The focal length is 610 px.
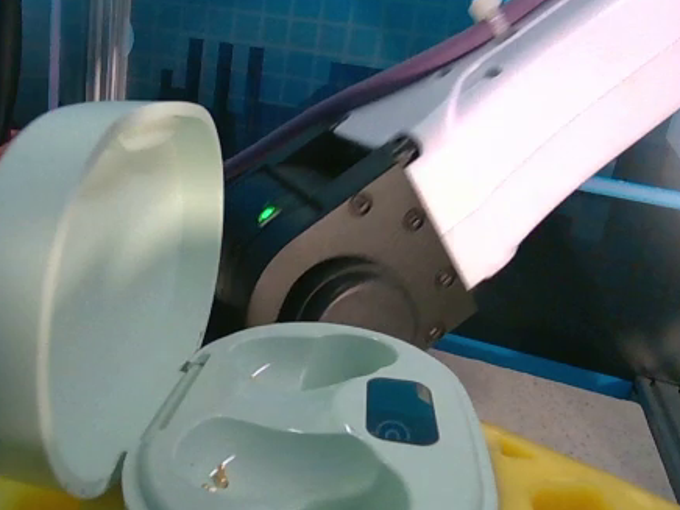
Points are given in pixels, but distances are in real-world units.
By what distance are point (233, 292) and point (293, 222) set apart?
0.086 feet

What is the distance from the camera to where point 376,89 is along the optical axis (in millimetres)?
205

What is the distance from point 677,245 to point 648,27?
55.9cm

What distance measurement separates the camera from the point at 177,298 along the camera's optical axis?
0.103 meters

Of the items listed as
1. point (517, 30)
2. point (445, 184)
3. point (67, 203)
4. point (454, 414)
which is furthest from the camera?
point (517, 30)

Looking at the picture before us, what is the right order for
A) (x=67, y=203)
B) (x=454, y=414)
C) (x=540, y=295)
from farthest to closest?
(x=540, y=295) > (x=454, y=414) > (x=67, y=203)

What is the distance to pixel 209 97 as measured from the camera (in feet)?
2.567

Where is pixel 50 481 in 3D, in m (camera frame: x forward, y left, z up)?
(0.064, 0.031, -0.024)

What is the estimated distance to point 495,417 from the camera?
579 millimetres

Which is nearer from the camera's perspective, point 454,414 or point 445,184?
point 454,414

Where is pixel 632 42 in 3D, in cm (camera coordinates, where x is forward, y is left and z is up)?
(18.7, -8.9, 6.5)

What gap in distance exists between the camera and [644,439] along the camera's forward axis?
58.8cm

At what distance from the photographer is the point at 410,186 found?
16.5 cm

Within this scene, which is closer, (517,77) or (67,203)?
(67,203)

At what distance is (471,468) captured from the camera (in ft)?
0.243

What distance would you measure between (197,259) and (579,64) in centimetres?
13.5

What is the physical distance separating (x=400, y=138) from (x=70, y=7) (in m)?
0.712

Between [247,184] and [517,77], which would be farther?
[247,184]

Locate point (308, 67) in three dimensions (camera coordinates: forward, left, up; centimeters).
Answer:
(73.7, 4.0, 23.0)

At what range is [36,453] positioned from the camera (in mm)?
61

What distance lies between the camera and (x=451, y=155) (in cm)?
17.1

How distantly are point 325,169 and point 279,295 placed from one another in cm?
5.2

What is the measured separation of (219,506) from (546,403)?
610 mm
